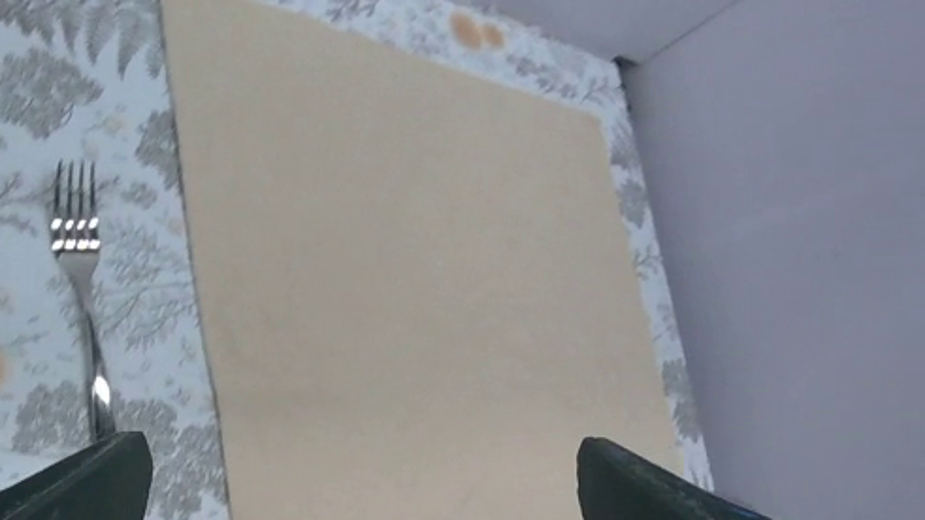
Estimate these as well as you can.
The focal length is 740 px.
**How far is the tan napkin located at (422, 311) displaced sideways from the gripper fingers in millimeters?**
42 mm to the right

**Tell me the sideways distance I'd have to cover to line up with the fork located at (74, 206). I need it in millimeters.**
172 mm to the left

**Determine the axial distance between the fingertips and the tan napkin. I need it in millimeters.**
319 mm

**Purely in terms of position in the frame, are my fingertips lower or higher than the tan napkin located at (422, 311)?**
lower

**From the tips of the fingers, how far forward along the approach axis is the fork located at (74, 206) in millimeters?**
264 mm

